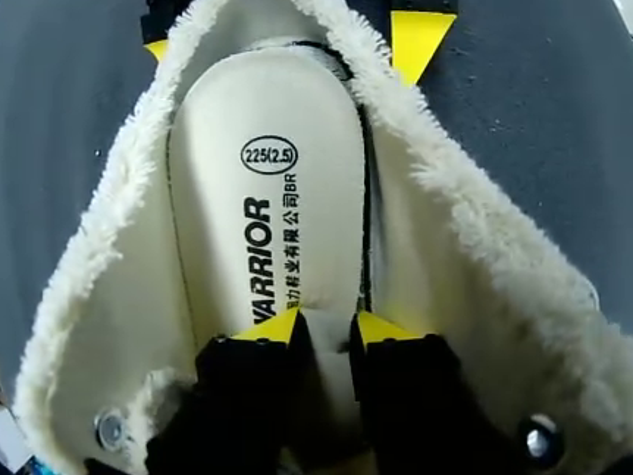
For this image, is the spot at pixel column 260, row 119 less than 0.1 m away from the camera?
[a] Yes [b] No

[a]

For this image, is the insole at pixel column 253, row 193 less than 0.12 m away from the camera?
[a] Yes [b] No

[a]

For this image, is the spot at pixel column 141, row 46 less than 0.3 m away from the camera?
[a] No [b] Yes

[b]

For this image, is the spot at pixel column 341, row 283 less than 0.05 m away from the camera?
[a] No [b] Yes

[a]

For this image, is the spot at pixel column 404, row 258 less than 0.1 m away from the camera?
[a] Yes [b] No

[a]

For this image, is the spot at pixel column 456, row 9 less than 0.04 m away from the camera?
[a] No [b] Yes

[a]

